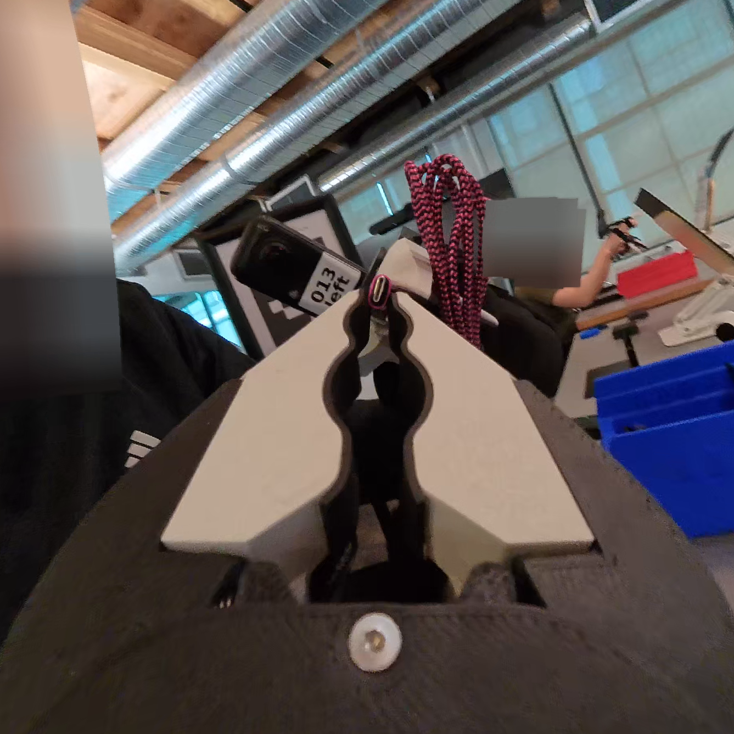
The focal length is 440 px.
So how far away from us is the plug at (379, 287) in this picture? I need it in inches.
5.4 inches
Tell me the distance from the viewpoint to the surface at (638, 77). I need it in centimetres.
407.7 centimetres
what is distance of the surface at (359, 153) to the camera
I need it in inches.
183.1 inches
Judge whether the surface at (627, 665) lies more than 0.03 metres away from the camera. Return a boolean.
True
